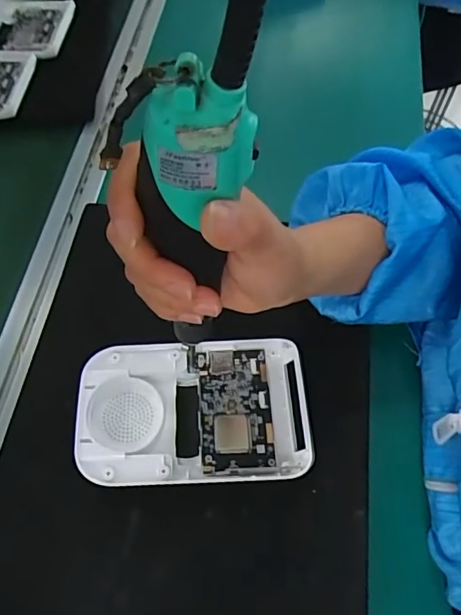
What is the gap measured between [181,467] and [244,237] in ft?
0.64

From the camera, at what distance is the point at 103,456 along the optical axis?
32.7 cm

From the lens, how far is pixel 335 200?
13.57 inches

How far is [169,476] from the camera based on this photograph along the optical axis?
0.32 meters

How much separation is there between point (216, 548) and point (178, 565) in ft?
0.08

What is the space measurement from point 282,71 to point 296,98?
7.6cm

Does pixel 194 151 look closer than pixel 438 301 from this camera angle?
Yes

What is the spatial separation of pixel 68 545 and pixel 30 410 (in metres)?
0.10

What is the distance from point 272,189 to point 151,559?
2.498 ft

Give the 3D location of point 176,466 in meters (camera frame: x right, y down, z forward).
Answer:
(-0.036, 0.105, 0.332)

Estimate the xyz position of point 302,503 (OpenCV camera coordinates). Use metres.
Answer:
(0.046, 0.125, 0.329)

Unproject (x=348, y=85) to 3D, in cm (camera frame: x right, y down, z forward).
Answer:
(19.2, -36.2, 80.8)

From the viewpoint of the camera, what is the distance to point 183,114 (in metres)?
0.17

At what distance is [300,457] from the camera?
0.33 meters

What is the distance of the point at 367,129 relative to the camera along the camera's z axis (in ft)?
3.00

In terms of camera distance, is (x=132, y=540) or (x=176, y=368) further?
(x=176, y=368)

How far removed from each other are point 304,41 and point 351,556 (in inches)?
24.98

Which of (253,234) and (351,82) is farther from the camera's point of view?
(351,82)

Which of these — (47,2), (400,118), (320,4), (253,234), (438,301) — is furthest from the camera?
(400,118)

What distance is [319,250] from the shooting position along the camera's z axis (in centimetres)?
28.9

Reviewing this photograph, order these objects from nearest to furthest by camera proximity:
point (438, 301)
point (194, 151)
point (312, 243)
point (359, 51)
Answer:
point (194, 151) → point (312, 243) → point (438, 301) → point (359, 51)

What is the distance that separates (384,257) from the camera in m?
0.31

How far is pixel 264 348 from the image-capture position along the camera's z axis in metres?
0.37
